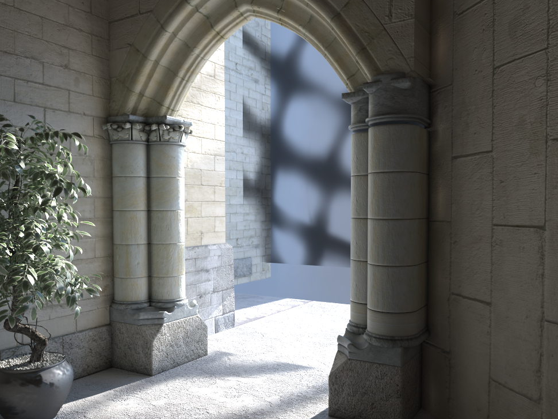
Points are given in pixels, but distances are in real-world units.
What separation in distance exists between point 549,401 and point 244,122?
13.1 ft

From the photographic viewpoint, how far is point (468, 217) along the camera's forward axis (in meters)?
2.39

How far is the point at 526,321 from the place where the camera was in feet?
6.58

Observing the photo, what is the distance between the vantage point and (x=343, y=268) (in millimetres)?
9301

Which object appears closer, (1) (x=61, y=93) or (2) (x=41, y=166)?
(2) (x=41, y=166)

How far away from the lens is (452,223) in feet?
8.25

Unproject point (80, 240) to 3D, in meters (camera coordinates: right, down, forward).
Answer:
(-1.30, 0.20, 3.35)

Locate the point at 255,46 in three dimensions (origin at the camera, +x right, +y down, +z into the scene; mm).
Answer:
(-233, -1629, 5186)

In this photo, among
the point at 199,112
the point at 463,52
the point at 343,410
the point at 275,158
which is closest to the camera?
the point at 463,52

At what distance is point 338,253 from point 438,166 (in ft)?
7.17

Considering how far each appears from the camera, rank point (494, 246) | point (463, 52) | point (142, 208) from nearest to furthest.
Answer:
point (494, 246), point (463, 52), point (142, 208)

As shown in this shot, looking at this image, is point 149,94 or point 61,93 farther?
point 149,94

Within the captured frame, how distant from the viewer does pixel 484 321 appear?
2261 millimetres

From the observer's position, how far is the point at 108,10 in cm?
357

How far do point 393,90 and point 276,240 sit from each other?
9.09 ft

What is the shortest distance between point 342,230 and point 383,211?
7.18ft

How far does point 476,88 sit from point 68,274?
214 centimetres

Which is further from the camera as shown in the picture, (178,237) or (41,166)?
(178,237)

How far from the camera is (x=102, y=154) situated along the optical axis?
11.5 ft

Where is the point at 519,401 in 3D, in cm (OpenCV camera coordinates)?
(98, 78, 204)

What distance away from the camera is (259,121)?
5.17 metres

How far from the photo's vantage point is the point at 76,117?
11.0ft

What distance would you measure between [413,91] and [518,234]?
0.87 m
